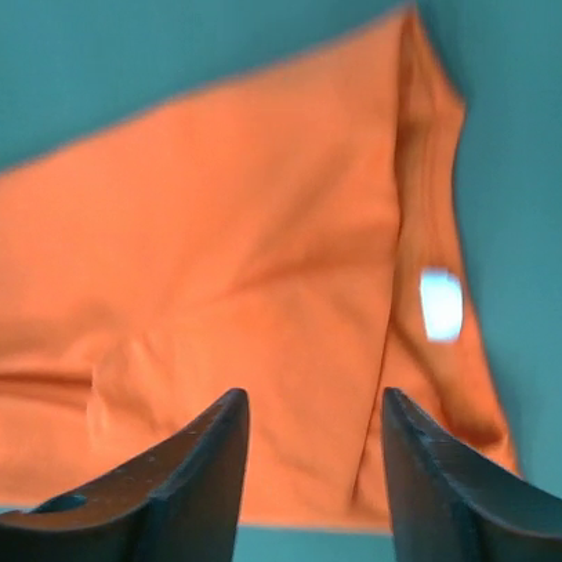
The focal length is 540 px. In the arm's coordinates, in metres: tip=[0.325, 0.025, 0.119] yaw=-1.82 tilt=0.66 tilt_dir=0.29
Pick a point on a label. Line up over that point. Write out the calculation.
Label: at (441, 304)
Spot straight below the gripper: (401, 303)
Gap right in the image ≈ 0.018 m
Gap up in the image ≈ 0.003 m
Image right, in the arm's axes = (cos(yaw), sin(yaw)) = (cos(-1.82), sin(-1.82)) = (-0.247, -0.969)
Image up, in the arm's axes = (-sin(yaw), cos(yaw)) = (0.969, -0.247)
Move = gap right * image right + gap up * image up = 0.018 * (-0.247, -0.969) + 0.003 * (0.969, -0.247) = (-0.002, -0.018) m
Target = tip + move = (0.325, 0.025) + (-0.002, -0.018) = (0.323, 0.007) m
Distance to move = sqrt((-0.002)^2 + (-0.018)^2) = 0.018 m
Lined up already (within 0.02 m)? 0.018 < 0.02, so yes
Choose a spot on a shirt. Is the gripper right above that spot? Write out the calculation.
Shirt: at (203, 293)
Spot straight below the gripper: (401, 303)
Gap right in the image ≈ -0.098 m
Gap up in the image ≈ -0.004 m
Image right, in the arm's axes = (cos(yaw), sin(yaw)) = (cos(-1.82), sin(-1.82)) = (-0.247, -0.969)
Image up, in the arm's axes = (-sin(yaw), cos(yaw)) = (0.969, -0.247)
Move = gap right * image right + gap up * image up = -0.098 * (-0.247, -0.969) + (-0.004) * (0.969, -0.247) = (0.020, 0.096) m
Target = tip + move = (0.325, 0.025) + (0.020, 0.096) = (0.345, 0.121) m
Distance to move = sqrt(0.020^2 + 0.096^2) = 0.098 m
Lined up (within 0.02 m)? 0.098 >= 0.02, so no
